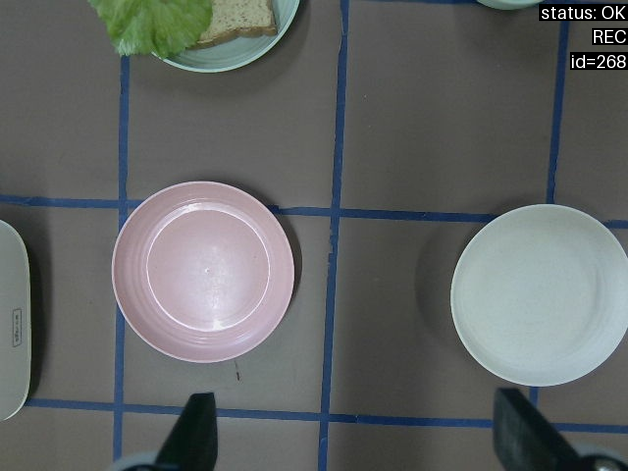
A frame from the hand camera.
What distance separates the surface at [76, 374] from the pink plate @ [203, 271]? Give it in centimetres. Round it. approx. 20 cm
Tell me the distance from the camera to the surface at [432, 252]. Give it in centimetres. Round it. approx. 52 cm
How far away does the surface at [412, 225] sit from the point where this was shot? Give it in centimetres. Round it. approx. 52 cm
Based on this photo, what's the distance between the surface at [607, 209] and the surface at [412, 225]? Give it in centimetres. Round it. approx. 22 cm
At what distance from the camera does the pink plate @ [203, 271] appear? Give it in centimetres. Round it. approx. 52 cm
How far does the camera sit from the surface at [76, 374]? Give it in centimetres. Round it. approx. 53 cm
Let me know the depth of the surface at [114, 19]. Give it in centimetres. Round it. approx. 46 cm
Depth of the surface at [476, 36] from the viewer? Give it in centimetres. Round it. approx. 51 cm
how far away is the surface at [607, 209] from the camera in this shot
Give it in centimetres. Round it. approx. 52 cm
